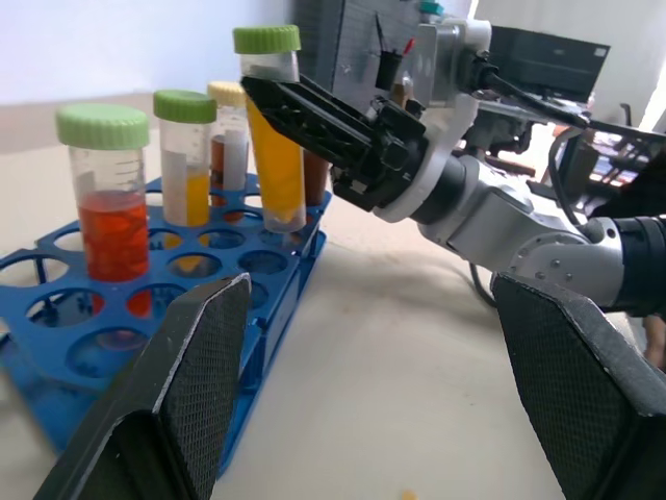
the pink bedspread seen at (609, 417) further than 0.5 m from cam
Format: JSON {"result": null}
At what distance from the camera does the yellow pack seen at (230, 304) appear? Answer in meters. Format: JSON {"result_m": null}
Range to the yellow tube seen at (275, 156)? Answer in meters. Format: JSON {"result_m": 0.226}
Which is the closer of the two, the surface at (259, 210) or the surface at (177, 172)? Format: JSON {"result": "surface at (177, 172)"}
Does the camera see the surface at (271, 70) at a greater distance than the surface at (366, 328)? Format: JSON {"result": false}
